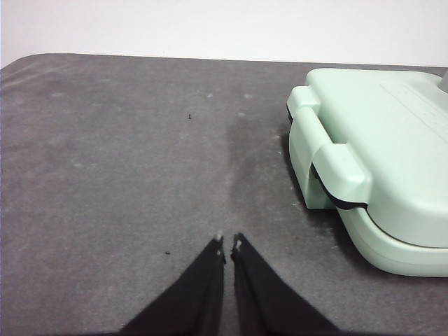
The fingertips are 4.4 in off the table.
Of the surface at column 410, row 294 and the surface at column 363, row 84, the surface at column 410, row 294 is lower.
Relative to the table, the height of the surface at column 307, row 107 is 2.9 in.
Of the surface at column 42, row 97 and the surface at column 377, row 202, the surface at column 377, row 202 is higher.
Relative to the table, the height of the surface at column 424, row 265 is 1.5 in.
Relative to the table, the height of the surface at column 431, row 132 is 3.5 in.
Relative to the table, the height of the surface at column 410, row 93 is 3.5 in.
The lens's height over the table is 8.2 in.
